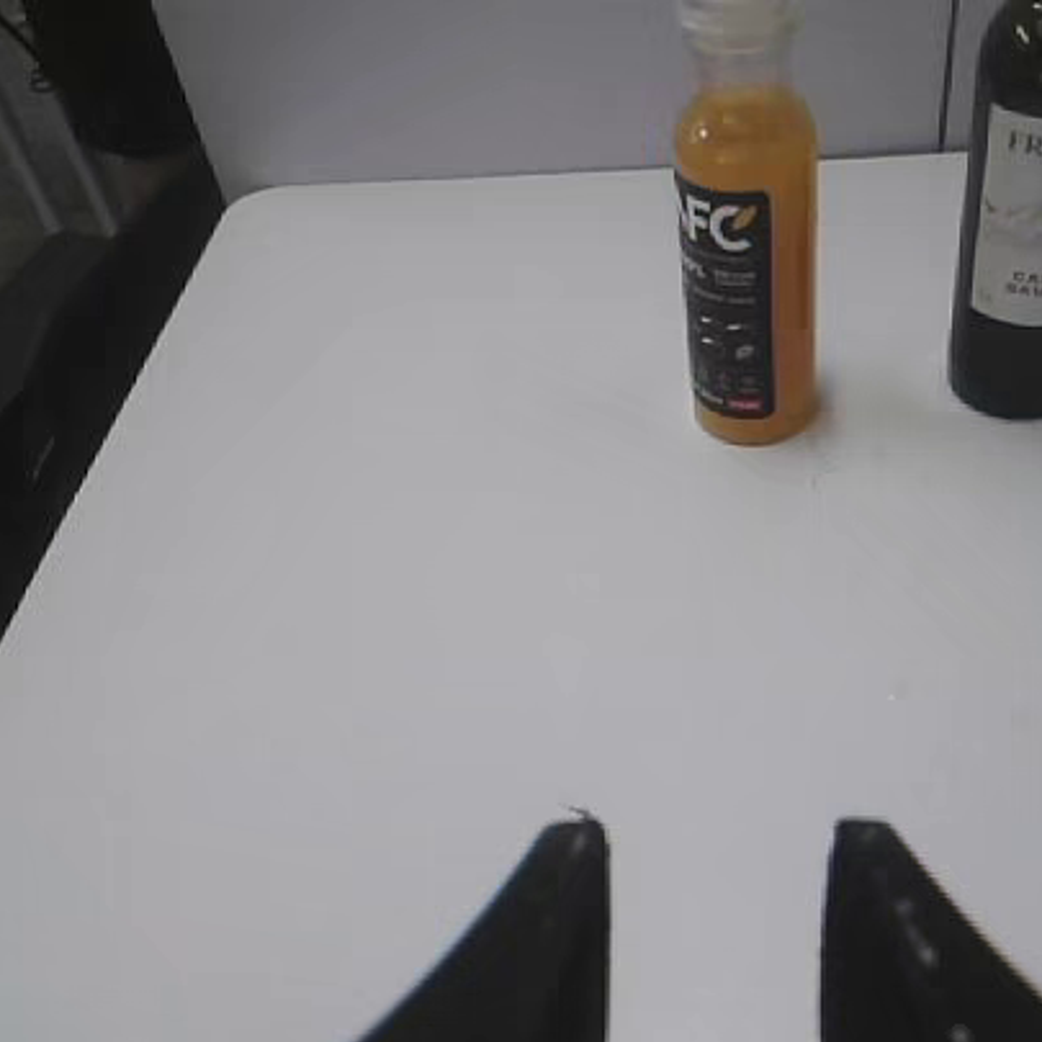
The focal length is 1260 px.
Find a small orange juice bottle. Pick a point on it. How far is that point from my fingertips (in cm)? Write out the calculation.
Where the fingertips would meet: pixel (712, 923), depth ~ 12.0 cm
Small orange juice bottle: pixel (747, 142), depth ~ 43.1 cm
Forward = object depth - fingertip depth = 43.1 - 12.0 = 31.1 cm
Right of the fingertips ~ 1.7 cm
Down from the fingertips ~ -18.2 cm
Total distance = sqrt(forward**2 + right**2 + down**2) = sqrt(31.1**2 + 1.7**2 + (-18.2)**2) = 36.1 cm
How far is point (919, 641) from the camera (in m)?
0.454
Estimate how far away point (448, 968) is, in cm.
8.9
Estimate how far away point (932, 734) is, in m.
0.425
